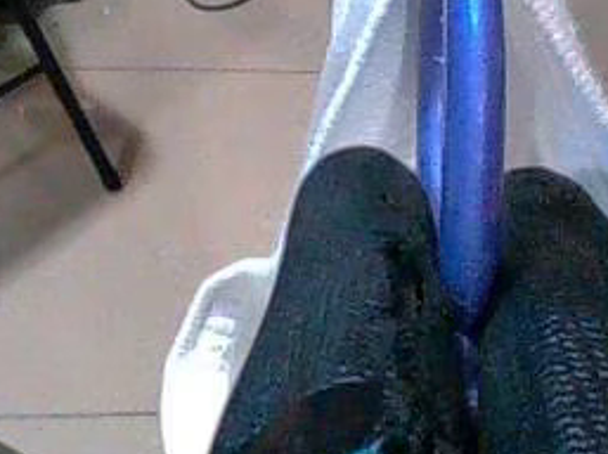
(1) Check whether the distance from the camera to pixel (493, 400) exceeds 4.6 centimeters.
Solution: yep
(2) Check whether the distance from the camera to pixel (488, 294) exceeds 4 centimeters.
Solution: yep
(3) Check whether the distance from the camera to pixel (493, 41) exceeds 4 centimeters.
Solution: yep
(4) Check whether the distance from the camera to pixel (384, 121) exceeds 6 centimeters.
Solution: yep
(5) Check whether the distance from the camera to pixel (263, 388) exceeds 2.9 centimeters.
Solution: yep
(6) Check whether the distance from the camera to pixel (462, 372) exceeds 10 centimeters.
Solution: nope
